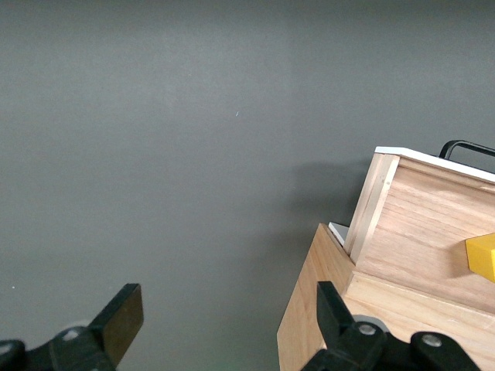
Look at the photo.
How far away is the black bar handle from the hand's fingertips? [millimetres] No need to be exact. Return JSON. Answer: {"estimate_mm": 372}
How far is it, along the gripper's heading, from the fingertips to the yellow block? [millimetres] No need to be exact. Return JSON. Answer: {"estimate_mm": 244}
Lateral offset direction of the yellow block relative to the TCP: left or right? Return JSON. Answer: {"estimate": "right"}
